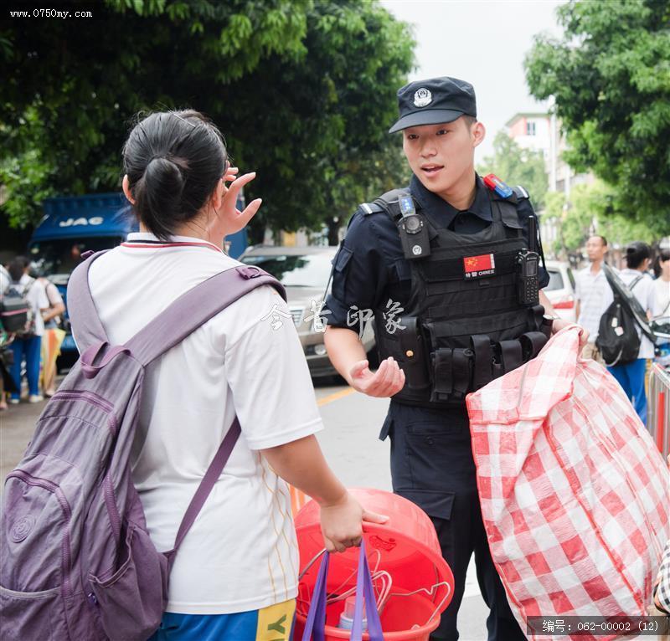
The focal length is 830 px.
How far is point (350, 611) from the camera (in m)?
1.99
